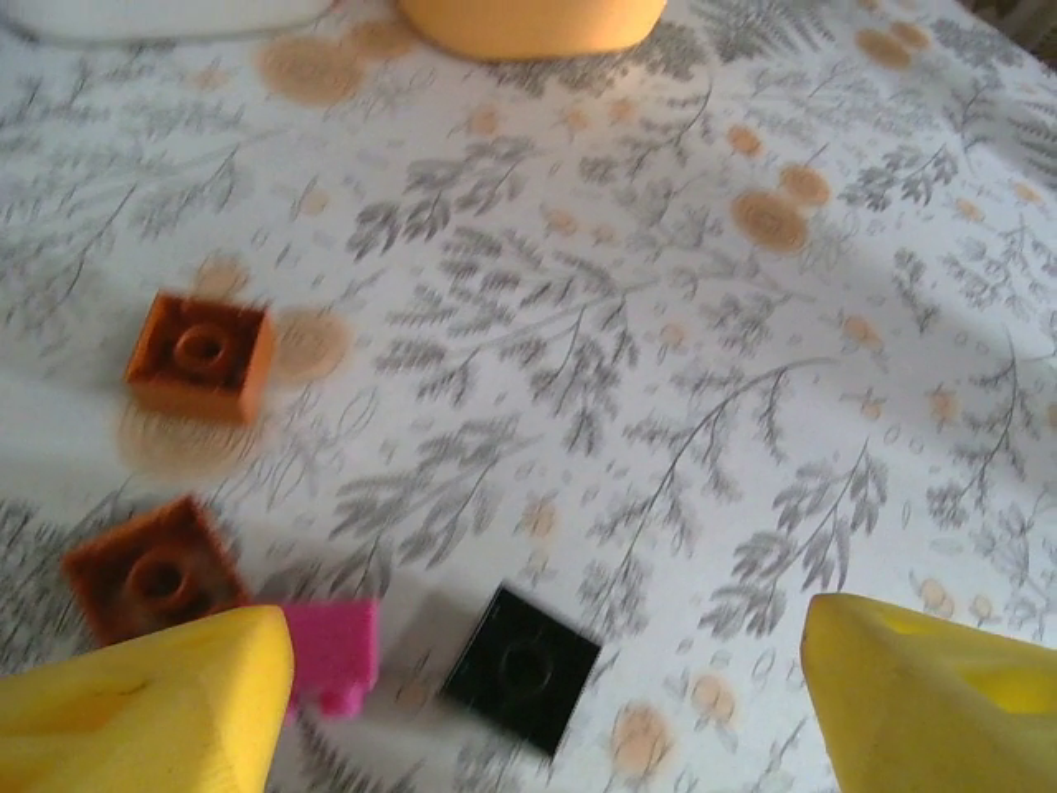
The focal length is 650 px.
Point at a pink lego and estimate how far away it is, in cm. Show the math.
Location: (336, 635)
Edge pixels: (329, 603), (336, 716)
Size in pixels = sqrt((336 - 329)**2 + (716 - 603)**2) = 113 px
Physical size ~ 2.5 cm
Distance = focal length * physical size / size in pixels = 650 * 2.5 / 113 = 14.4 cm
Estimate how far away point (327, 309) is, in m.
0.225
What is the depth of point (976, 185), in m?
0.368
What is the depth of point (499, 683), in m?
0.160
